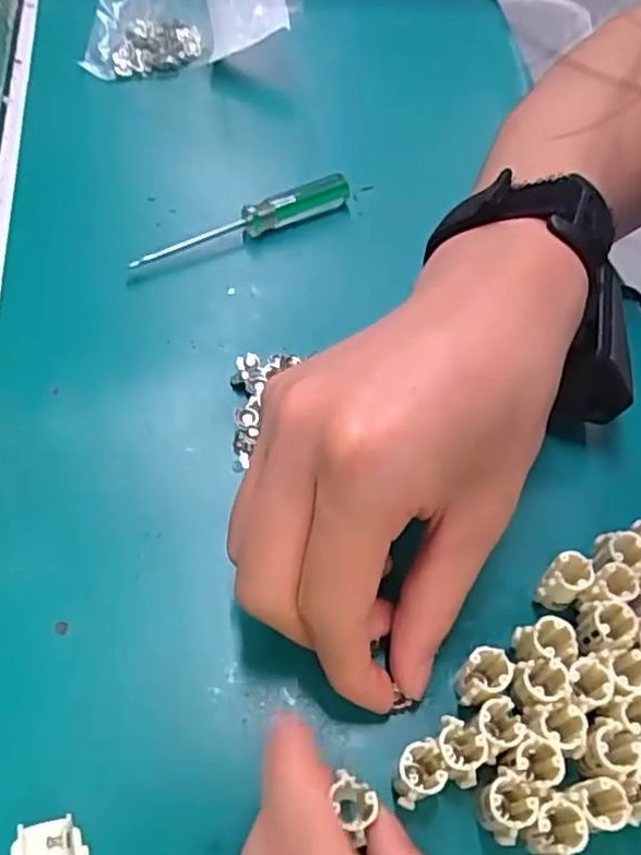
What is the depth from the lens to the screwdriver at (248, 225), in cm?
32.7
